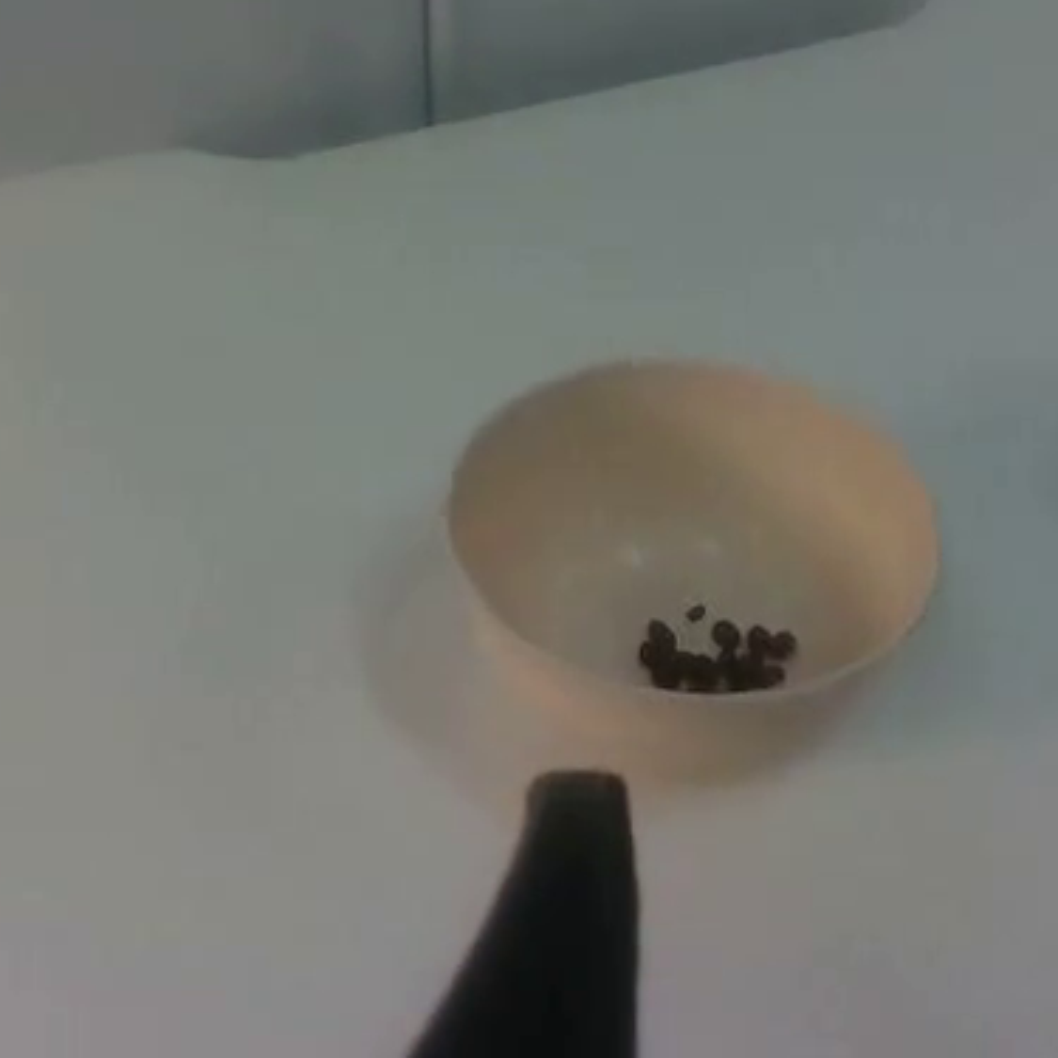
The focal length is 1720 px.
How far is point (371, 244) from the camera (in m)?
0.737
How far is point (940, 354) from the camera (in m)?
0.683
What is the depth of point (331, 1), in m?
0.777
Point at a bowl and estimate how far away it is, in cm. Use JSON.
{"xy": [639, 492], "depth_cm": 58.2}
